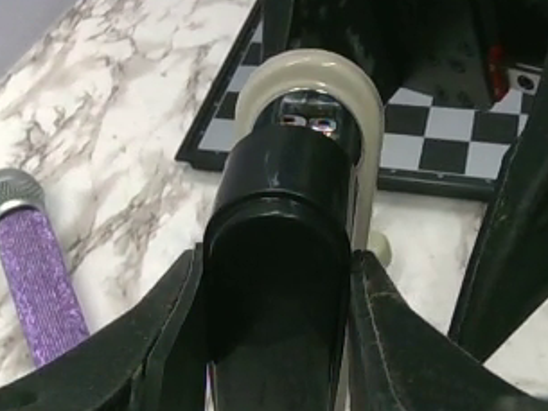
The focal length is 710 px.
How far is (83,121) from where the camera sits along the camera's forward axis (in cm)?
65.9

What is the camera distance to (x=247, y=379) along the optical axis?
0.139 m

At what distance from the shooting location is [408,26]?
22.2cm

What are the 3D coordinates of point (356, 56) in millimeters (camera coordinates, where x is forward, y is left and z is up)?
(225, -27, 48)

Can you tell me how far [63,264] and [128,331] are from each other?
443mm

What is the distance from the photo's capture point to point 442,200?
1.739ft

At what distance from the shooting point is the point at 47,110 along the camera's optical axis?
0.678 meters

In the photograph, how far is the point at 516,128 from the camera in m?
0.537

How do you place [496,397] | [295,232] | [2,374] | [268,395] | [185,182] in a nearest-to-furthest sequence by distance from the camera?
[496,397] → [295,232] → [268,395] → [2,374] → [185,182]

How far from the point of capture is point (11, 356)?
50.2cm

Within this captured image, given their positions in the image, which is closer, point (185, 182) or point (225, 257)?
point (225, 257)

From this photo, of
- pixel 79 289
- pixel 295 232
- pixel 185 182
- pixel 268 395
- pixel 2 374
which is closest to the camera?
pixel 295 232

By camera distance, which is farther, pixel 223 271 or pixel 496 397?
pixel 223 271

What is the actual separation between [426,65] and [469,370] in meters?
0.164

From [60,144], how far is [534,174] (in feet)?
1.814

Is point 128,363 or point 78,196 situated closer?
point 128,363

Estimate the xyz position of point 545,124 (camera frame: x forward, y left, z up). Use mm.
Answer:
(150, -59, 18)

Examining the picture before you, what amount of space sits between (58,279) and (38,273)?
0.014m

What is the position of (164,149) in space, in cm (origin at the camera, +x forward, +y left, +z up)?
(61.5, 9.5, 4.9)

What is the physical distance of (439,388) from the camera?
3.09 inches

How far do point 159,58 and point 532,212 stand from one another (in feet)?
1.957

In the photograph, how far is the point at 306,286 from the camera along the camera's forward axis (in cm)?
12.5

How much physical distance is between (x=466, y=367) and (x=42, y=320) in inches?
16.92
